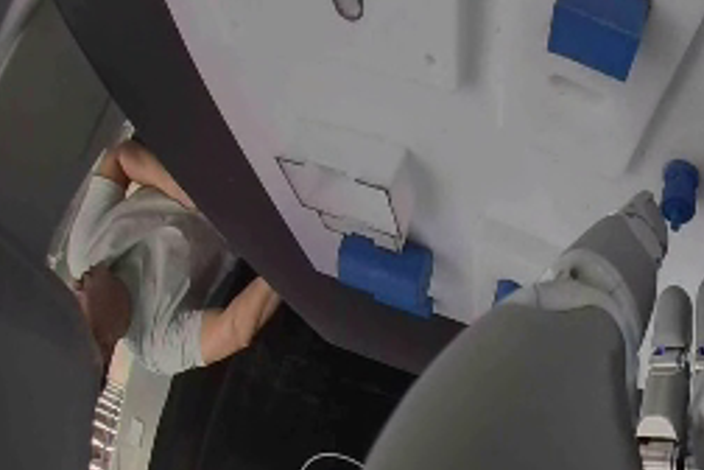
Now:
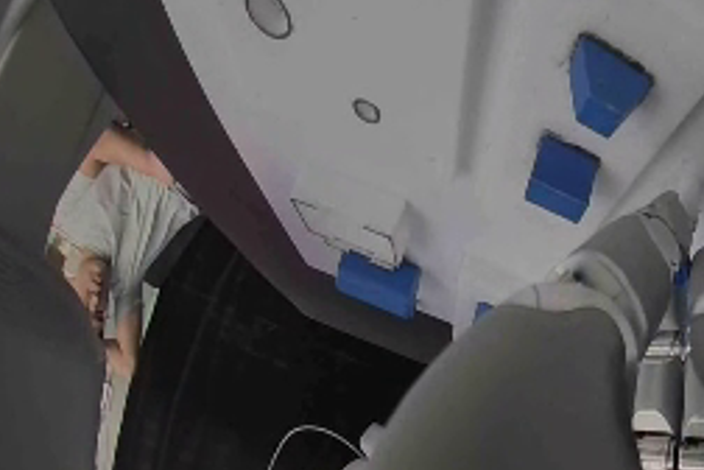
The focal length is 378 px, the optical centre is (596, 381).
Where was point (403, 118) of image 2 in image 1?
[392, 3]
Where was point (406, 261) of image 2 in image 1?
[413, 239]
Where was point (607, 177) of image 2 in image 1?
[660, 27]
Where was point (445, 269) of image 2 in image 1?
[460, 249]
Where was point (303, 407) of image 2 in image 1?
[332, 443]
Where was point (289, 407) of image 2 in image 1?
[318, 443]
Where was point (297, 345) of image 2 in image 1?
[326, 381]
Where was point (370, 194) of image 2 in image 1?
[364, 142]
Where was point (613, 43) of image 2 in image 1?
out of view
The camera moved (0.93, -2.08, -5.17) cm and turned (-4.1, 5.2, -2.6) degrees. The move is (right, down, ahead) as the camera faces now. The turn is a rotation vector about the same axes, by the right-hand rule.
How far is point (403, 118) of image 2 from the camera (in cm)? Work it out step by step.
Same point in image 1: (392, 3)
Lens distortion: too large to triangulate
Depth ≈ 12.3 cm
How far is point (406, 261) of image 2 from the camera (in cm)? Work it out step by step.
Same point in image 1: (413, 239)
Lens distortion: too large to triangulate
Depth ≈ 25.9 cm
